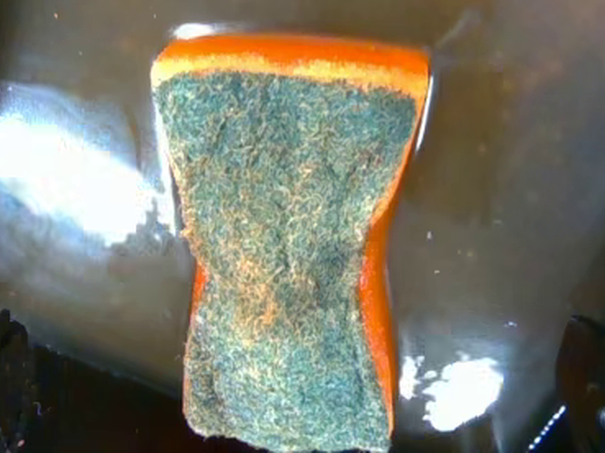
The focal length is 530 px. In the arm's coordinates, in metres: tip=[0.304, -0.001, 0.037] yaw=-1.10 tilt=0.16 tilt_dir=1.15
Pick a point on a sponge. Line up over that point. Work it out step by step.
Sponge: pixel (291, 109)
Going straight down, the gripper lands at: (298, 286)
Gap right in the picture ≈ -0.002 m
Gap up in the picture ≈ 0.038 m
Picture right, in the arm's axes = (cos(yaw), sin(yaw)) = (cos(-1.10), sin(-1.10)) = (0.454, -0.891)
Picture up, in the arm's axes = (-sin(yaw), cos(yaw)) = (0.891, 0.454)
Move = gap right × picture right + gap up × picture up = -0.002 × (0.454, -0.891) + 0.038 × (0.891, 0.454) = (0.033, 0.019) m
Target = tip + move = (0.304, -0.001) + (0.033, 0.019) = (0.337, 0.018) m
Distance to move = √(0.033² + 0.019²) = 0.038 m
Lined up already (within 0.02 m)? 0.038 ≥ 0.02, so no
